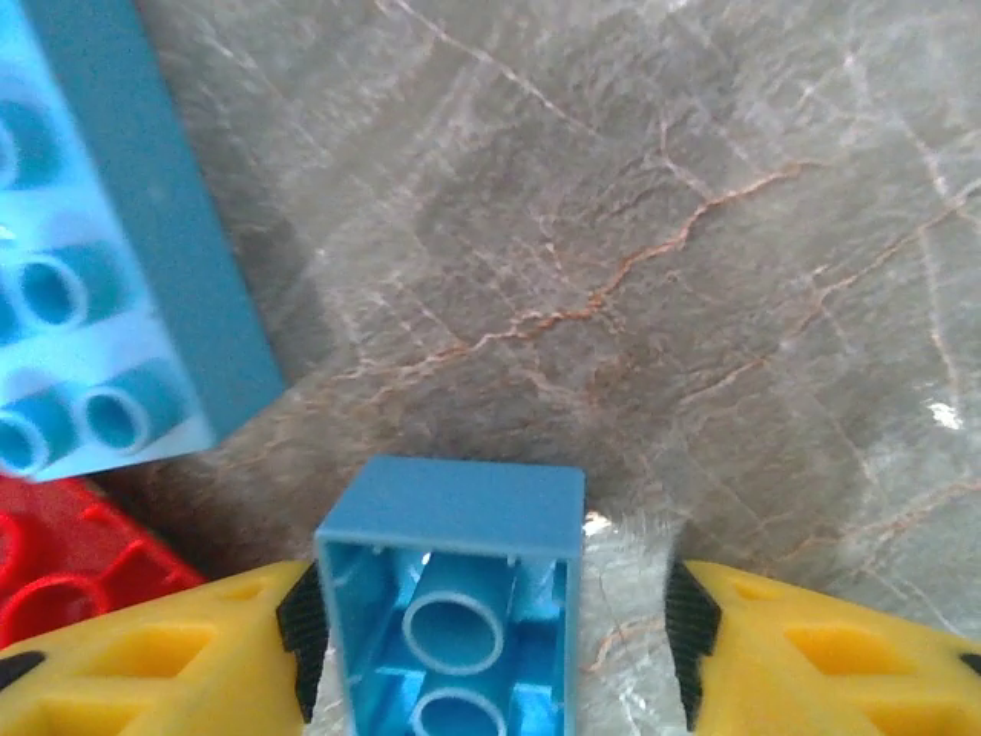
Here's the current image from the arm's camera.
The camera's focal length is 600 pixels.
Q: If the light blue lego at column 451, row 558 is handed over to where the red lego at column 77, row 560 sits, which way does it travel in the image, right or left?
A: Left
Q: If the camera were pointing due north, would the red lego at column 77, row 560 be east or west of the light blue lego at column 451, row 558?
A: West
